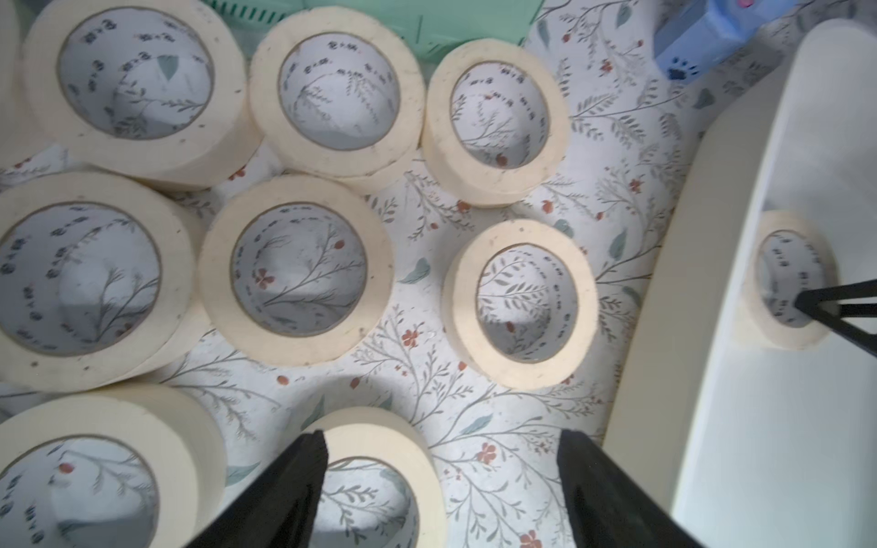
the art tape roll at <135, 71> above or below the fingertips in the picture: above
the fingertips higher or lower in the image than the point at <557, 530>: higher
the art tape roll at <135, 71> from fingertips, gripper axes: 212 millimeters left, 109 millimeters up, 190 millimeters forward
